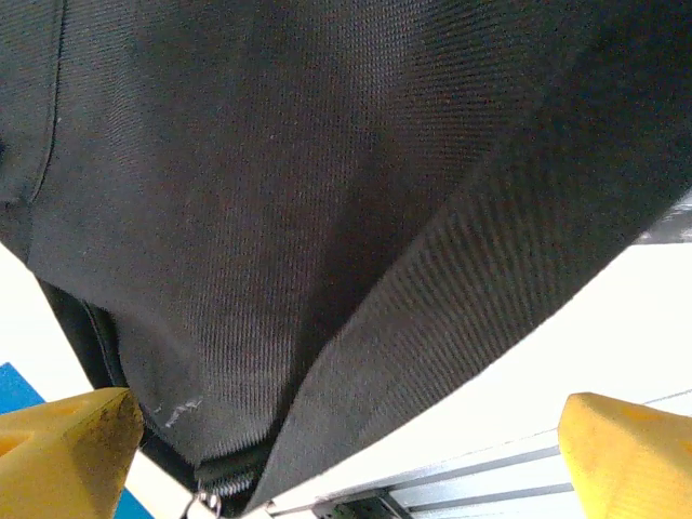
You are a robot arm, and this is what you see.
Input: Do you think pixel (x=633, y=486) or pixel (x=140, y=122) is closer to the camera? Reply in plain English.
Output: In the depth comparison of pixel (x=633, y=486) and pixel (x=140, y=122), the closer one is pixel (x=633, y=486).
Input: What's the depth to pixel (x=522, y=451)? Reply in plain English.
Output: Pixel (x=522, y=451) lies at roughly 28.6cm from the camera.
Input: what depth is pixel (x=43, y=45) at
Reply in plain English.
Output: The z-distance from the camera to pixel (x=43, y=45) is 17.9cm.
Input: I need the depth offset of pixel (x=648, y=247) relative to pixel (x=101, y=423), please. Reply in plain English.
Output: In this image, pixel (x=648, y=247) is behind pixel (x=101, y=423) by roughly 9.6cm.
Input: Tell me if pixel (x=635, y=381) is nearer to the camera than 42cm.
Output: yes
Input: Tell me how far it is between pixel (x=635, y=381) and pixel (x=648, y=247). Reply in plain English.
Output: The 3D distance between pixel (x=635, y=381) and pixel (x=648, y=247) comes to 7.8cm.
